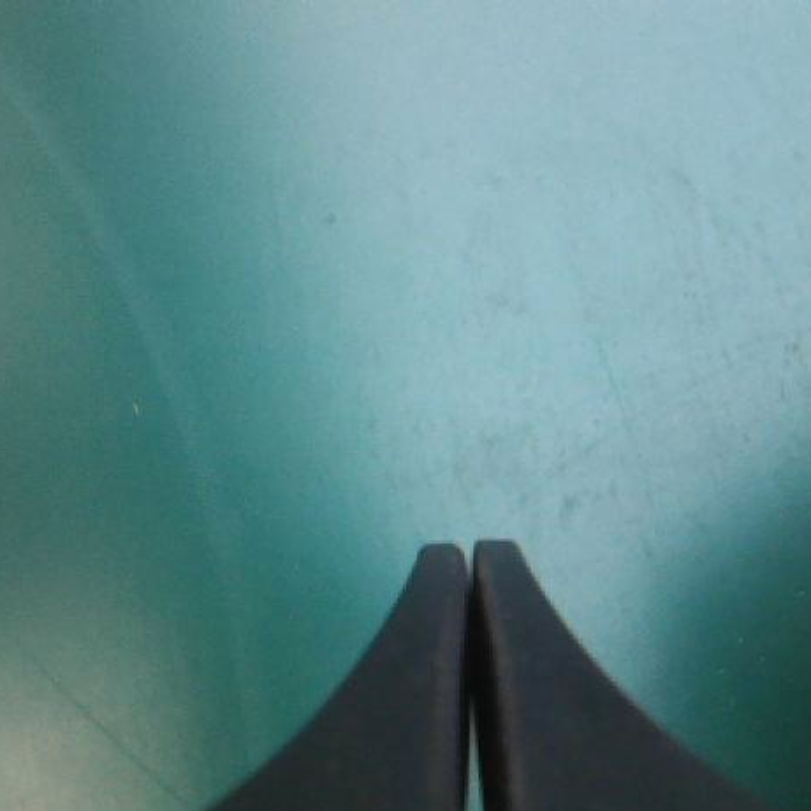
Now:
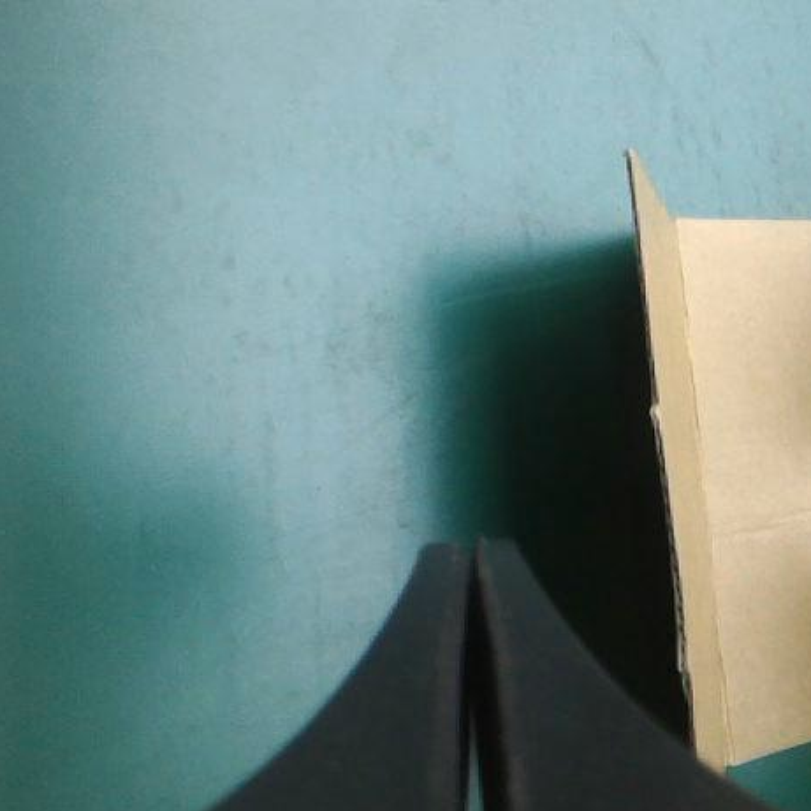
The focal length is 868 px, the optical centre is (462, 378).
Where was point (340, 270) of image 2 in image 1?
[452, 411]
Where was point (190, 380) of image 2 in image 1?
[355, 519]
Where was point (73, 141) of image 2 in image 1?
[249, 363]
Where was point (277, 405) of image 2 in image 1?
[421, 526]
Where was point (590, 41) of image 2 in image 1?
[628, 174]
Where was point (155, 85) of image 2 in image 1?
[297, 308]
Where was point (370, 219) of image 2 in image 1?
[468, 366]
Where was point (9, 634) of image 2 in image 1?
[262, 725]
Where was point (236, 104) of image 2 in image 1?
[355, 306]
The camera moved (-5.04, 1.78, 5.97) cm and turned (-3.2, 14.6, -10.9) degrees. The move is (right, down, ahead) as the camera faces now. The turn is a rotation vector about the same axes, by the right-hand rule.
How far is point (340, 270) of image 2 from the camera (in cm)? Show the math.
Same point in image 1: (452, 411)
Lens distortion: small
Without the rotation = (452, 411) rotated by (3.2, -14.6, 10.9) degrees = (225, 339)
Parallax in x = 225 - 340 = -115 px
Pixels from centre = 225 - 462 = -237 px
Depth = (focal length · move right - pixels from centre · move ahead) / parallax = (868 · (-5.04) - (-237) · 5.97) / (-115) = (-4374.72 - (-1414.89)) / (-115) = -2959.83 / (-115) = 25.7 cm
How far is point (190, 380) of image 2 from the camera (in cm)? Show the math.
Same point in image 1: (355, 519)
Lens distortion: small
Without the rotation = (355, 519) rotated by (3.2, -14.6, 10.9) degrees = (98, 432)
Parallax in x = 98 - 190 = -92 px
Pixels from centre = 98 - 462 = -364 px
Depth = (focal length · move right - pixels from centre · move ahead) / parallax = (868 · (-5.04) - (-364) · 5.97) / (-92) = (-4374.72 - (-2173.08)) / (-92) = -2201.64 / (-92) = 23.9 cm
